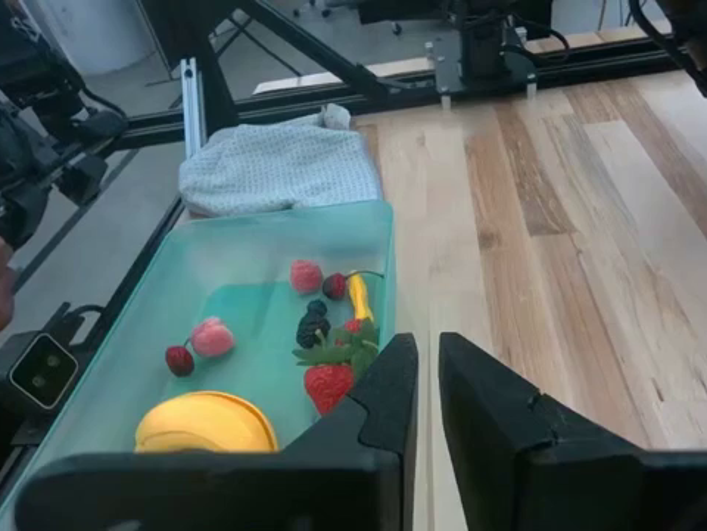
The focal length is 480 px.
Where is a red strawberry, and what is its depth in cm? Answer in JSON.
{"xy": [329, 378], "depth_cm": 25.6}
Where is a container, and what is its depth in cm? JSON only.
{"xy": [221, 264], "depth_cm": 42.0}
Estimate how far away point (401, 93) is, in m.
0.635
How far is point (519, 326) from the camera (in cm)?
34.4
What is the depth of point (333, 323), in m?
0.373
